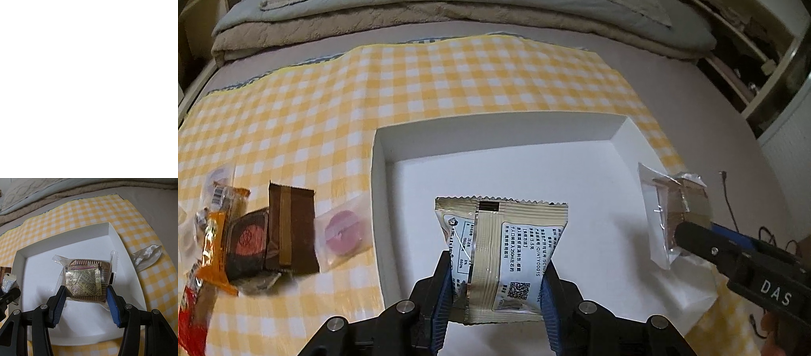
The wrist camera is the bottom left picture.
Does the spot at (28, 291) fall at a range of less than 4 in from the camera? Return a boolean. False
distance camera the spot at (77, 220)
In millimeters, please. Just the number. 340
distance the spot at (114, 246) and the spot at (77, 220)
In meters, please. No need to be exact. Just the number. 0.19
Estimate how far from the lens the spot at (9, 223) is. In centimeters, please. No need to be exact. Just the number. 52
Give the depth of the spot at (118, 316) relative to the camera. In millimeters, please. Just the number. 70
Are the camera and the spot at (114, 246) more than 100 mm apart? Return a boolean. True
